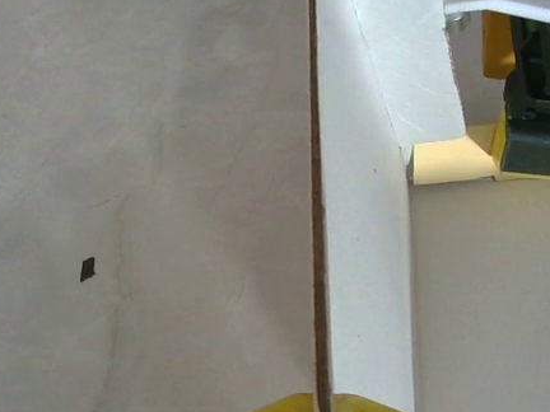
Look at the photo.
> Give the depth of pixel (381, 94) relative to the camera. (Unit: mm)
232 mm
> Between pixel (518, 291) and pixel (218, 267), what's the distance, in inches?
6.9 in
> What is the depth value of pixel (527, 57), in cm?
19.8 cm
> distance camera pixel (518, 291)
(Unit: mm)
265 mm
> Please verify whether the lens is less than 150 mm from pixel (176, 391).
nope
